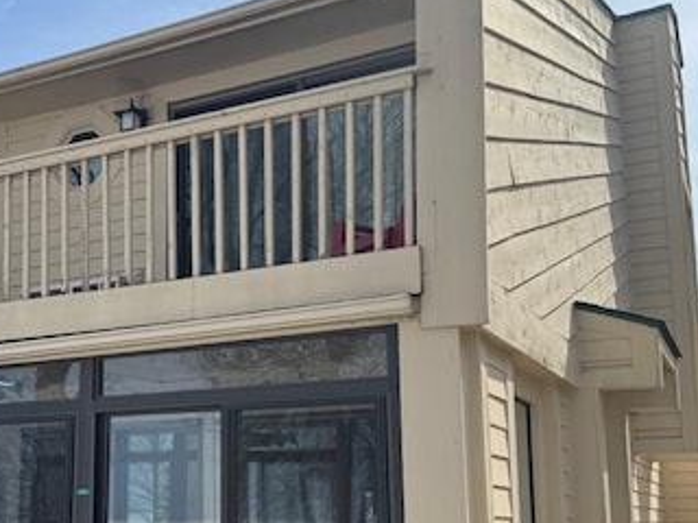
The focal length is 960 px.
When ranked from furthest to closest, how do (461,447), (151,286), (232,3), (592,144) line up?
(592,144)
(232,3)
(151,286)
(461,447)

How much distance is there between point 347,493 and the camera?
4665 millimetres

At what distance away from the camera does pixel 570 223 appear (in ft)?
23.2

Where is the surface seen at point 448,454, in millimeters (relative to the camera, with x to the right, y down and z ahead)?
(453, 889, 4465)

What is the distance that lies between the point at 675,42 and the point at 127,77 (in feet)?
17.7

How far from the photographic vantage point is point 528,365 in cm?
586

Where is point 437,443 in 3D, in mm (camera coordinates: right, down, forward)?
(406, 844, 4491)

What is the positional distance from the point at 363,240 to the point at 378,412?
915 millimetres

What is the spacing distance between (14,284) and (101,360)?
1754mm

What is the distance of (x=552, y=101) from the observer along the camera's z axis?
22.4 feet

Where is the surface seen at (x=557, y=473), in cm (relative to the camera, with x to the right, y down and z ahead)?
(133, 138, 635)

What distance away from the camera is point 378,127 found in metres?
5.02

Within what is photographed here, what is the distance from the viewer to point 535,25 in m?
6.50

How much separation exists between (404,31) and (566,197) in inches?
62.8

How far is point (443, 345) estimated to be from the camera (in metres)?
4.60

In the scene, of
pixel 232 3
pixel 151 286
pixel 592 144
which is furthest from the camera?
pixel 592 144

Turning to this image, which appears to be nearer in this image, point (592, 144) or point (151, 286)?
point (151, 286)

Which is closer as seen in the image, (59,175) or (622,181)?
(59,175)

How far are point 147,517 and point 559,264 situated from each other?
3.18m

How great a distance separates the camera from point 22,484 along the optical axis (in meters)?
5.44

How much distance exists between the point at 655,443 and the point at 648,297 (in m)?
1.40

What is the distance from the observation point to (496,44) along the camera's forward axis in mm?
5461

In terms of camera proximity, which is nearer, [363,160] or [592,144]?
[363,160]
